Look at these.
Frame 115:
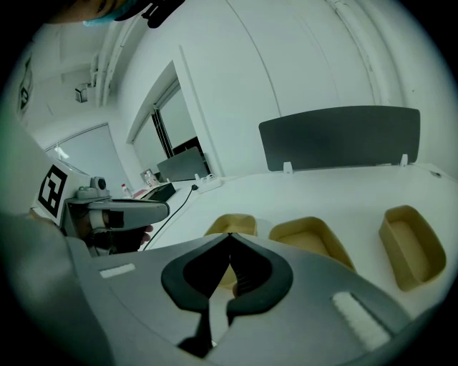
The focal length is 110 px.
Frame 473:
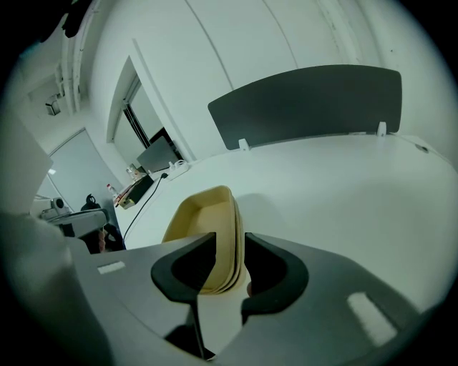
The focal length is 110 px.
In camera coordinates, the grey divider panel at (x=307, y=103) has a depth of 0.267 m.
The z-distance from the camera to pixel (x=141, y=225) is 0.346 m.
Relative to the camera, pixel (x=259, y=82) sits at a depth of 0.279 m.
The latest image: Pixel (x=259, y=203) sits 0.229 m from the camera.
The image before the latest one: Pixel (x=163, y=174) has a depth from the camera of 1.140 m.
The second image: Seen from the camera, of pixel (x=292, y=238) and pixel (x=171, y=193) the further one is pixel (x=171, y=193).
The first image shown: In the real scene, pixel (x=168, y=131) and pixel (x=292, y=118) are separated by 1.329 m, point to point.
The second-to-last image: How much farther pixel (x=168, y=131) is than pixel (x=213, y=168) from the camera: 0.358 m.
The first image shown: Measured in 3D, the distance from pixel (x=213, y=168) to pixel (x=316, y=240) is 0.724 m.
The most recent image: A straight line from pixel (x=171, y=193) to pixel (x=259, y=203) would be 0.402 m long.
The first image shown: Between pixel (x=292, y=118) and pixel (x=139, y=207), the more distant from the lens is pixel (x=292, y=118).
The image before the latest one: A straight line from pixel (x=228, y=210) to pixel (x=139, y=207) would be 0.295 m long.
